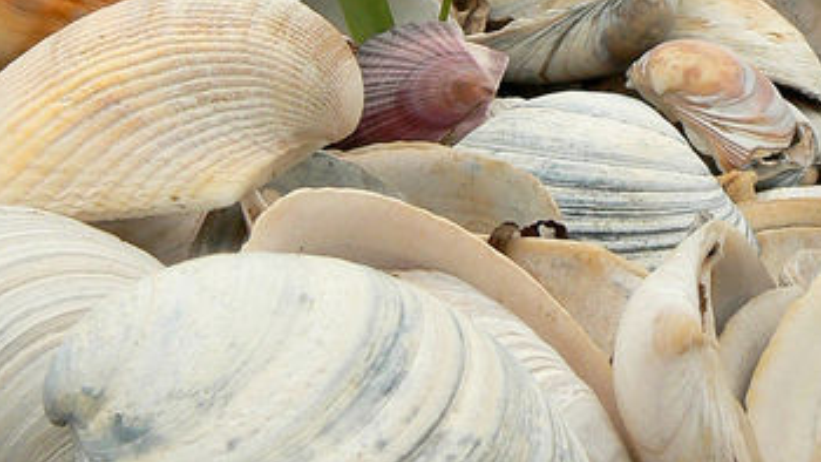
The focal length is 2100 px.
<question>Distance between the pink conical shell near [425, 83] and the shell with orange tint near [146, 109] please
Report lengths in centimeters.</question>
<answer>Around 6.4 cm.</answer>
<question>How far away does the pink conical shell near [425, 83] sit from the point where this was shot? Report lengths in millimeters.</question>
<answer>Around 421 mm.</answer>
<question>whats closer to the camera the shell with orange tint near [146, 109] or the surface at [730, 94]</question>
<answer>The shell with orange tint near [146, 109].</answer>
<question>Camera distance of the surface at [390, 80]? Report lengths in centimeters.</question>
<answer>Around 42.3 cm.</answer>
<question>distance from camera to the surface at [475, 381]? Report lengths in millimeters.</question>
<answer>Around 290 mm.</answer>
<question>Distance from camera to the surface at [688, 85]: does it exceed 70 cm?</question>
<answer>No.</answer>
